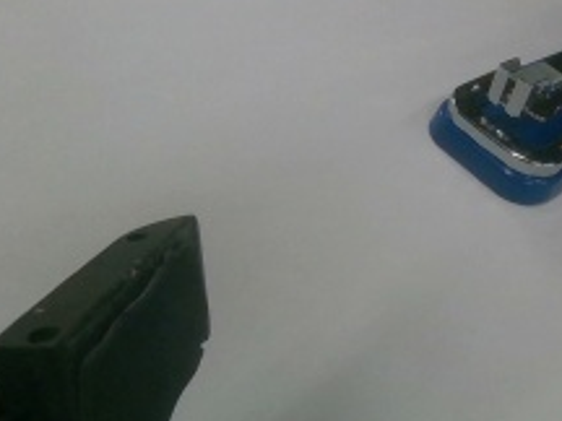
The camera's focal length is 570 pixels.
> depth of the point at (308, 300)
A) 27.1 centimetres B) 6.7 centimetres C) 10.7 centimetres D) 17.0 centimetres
D
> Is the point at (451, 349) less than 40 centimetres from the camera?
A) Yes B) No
A
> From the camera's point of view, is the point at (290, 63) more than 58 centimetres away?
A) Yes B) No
B
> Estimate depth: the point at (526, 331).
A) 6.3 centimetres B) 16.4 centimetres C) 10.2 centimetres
B
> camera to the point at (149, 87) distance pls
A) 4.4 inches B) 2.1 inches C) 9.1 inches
C
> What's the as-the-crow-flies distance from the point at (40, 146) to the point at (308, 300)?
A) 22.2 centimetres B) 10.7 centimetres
B
